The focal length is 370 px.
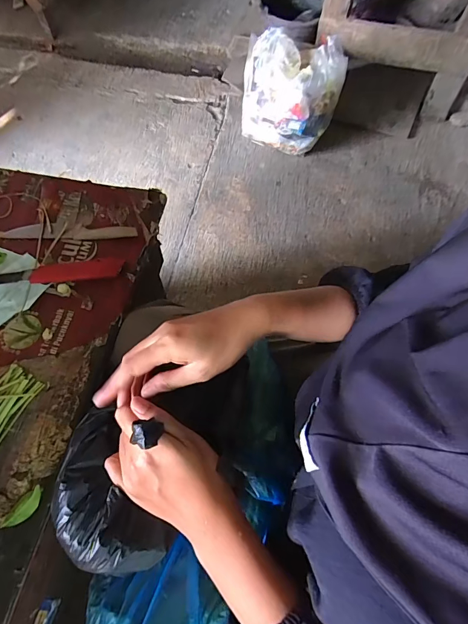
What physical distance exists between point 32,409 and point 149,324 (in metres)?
0.187

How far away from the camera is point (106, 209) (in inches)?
23.02

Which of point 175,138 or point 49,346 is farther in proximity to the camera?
point 175,138

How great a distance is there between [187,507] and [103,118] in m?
1.700

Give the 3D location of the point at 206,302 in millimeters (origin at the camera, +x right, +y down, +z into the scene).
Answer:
(-105, -33, 1243)

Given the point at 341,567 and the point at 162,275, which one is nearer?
the point at 341,567

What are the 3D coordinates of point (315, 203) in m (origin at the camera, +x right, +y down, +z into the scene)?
(0.281, -0.399, 1.402)

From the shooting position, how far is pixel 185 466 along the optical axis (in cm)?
31.0

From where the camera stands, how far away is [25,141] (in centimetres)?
151.6

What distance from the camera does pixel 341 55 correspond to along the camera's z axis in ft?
4.275

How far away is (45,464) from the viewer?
42.3cm

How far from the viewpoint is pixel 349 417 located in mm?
273

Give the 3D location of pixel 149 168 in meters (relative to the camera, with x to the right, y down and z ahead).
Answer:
(-0.355, -0.579, 1.461)

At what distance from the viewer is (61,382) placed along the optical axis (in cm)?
46.5

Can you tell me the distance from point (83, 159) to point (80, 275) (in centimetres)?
119.6

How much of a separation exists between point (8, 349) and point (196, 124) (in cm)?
138.8

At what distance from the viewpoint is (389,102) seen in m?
1.512

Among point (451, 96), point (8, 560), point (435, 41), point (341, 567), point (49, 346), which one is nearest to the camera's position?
point (341, 567)

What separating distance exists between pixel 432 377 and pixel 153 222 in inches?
18.23

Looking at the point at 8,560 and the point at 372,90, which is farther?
the point at 372,90

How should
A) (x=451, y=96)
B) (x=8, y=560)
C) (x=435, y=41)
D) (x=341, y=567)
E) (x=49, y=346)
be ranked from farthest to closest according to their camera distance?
(x=451, y=96) > (x=435, y=41) > (x=49, y=346) > (x=8, y=560) > (x=341, y=567)

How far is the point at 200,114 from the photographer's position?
159.0 cm

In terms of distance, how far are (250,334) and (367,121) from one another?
4.796ft
